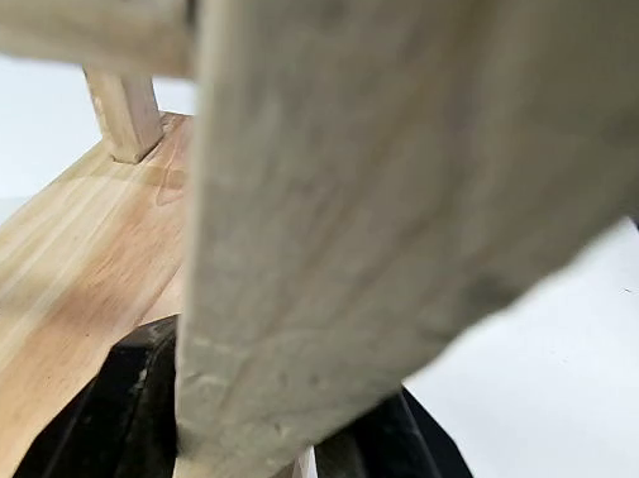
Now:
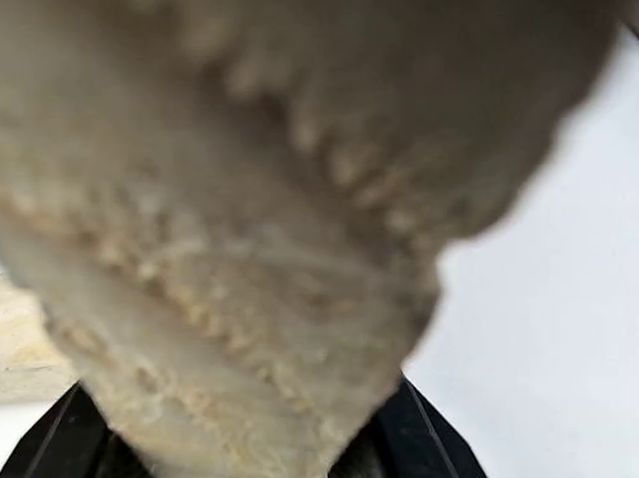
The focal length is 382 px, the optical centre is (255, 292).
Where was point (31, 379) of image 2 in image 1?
[72, 365]
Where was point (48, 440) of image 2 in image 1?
on the gripper
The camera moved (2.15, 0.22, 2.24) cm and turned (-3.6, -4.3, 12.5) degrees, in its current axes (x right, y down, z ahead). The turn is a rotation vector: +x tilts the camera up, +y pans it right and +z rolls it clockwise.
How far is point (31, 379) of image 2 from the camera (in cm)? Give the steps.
In image 1: (72, 365)
Lens distortion: small
Without the rotation = (72, 365) rotated by (3.6, 4.3, -12.5) degrees = (124, 372)
Parallax in x = 124 - 31 = 93 px
Pixels from centre = 124 - 255 = -131 px
Depth = (focal length * move right - pixels from centre * move ahead) / parallax = (382 * 2.15 - (-131) * 2.24) / 93 = (821.3 - (-293.44)) / 93 = 1114.74 / 93 = 12.0 cm
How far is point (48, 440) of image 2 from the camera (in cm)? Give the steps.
In image 1: it moves with the camera, so can't triangulate
Depth: about 6.0 cm
